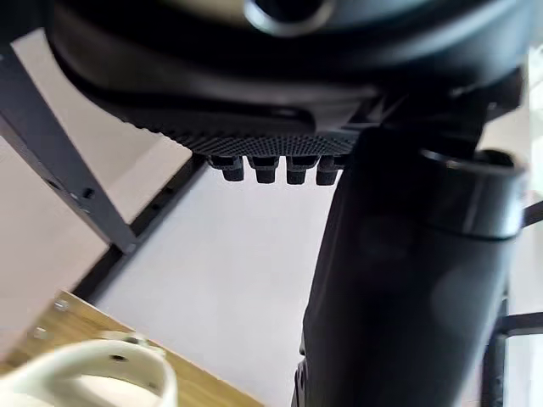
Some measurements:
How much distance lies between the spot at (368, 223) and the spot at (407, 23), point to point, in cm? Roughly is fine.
3 centimetres.
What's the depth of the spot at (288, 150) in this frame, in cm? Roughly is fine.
8 centimetres.
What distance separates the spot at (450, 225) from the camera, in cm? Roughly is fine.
5 centimetres.
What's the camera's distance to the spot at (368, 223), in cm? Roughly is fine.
5 centimetres.
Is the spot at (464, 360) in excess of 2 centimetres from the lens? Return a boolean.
True
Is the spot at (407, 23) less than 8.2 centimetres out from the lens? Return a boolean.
True
